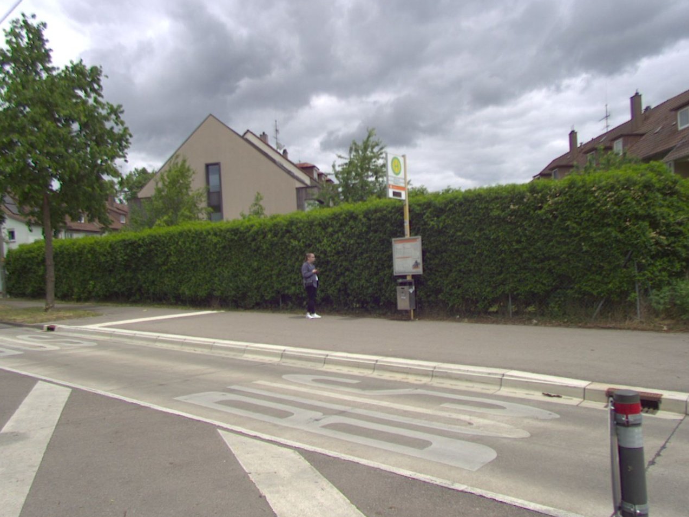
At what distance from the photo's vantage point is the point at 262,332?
39.4 ft

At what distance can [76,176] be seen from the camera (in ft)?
61.4

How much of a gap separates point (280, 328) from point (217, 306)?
266 inches

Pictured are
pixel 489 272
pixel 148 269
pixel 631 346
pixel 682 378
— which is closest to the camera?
pixel 682 378

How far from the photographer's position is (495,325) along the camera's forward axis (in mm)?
11970

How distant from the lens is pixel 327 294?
15386mm

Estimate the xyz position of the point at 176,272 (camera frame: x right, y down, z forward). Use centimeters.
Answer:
(-625, 50, 1995)

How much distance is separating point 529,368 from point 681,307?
16.7ft

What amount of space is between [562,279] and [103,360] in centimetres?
922

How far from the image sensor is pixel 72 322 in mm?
16283

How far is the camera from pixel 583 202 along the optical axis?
35.9 ft

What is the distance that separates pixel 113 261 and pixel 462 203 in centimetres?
1635

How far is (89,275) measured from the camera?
80.2 feet

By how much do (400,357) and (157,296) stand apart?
49.7 ft

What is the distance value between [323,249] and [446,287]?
3811 millimetres

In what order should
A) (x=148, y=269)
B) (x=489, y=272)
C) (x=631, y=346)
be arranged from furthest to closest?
1. (x=148, y=269)
2. (x=489, y=272)
3. (x=631, y=346)

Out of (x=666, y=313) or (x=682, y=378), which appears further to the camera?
(x=666, y=313)

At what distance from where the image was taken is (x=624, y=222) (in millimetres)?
10520

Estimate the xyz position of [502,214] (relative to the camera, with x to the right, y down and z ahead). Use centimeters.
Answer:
(345, -93, 1191)

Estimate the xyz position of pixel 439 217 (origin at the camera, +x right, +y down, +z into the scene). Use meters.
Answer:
(2.25, -0.94, 12.89)

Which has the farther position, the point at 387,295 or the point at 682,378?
the point at 387,295

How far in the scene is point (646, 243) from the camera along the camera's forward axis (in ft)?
34.0

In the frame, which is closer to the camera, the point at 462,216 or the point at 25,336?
the point at 462,216
